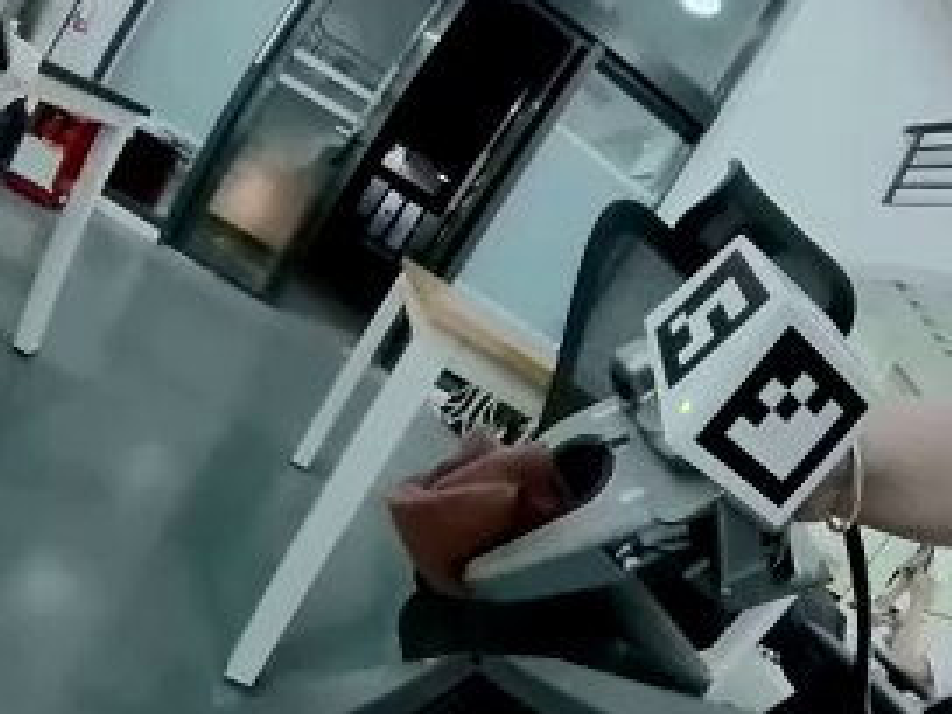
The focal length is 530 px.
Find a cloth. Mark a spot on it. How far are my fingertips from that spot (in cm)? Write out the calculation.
Where the fingertips would meet: at (511, 648), depth ~ 11.0 cm
Cloth: at (495, 491), depth ~ 23.4 cm
Ahead = object depth - fingertip depth = 23.4 - 11.0 = 12.4 cm
Right of the fingertips ~ 0.1 cm
Down from the fingertips ~ -1.4 cm
Distance = sqrt(ahead**2 + right**2 + down**2) = sqrt(12.4**2 + 0.1**2 + (-1.4)**2) = 12.5 cm
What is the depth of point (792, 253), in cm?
69.3
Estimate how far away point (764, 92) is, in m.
2.906
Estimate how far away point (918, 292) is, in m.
3.222
